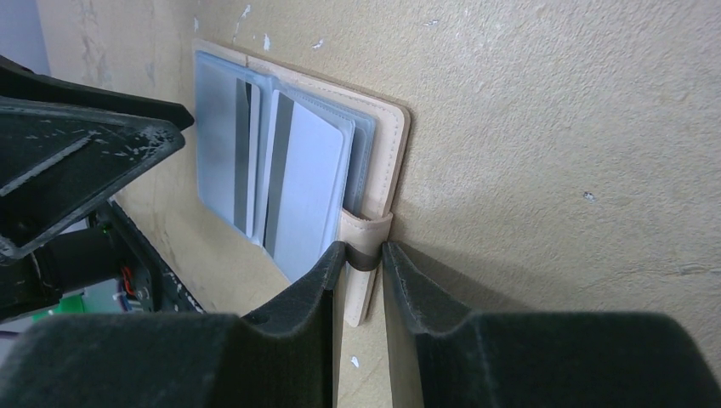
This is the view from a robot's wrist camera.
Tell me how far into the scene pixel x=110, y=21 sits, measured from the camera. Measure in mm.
about 300 millimeters

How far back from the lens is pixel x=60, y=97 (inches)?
about 7.6 inches

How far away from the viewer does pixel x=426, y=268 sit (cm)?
about 14.3 centimeters

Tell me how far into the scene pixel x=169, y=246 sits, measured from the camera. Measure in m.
about 0.338 meters

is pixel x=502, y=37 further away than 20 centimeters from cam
no

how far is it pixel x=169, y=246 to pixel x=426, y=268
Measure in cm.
about 28.3 centimeters

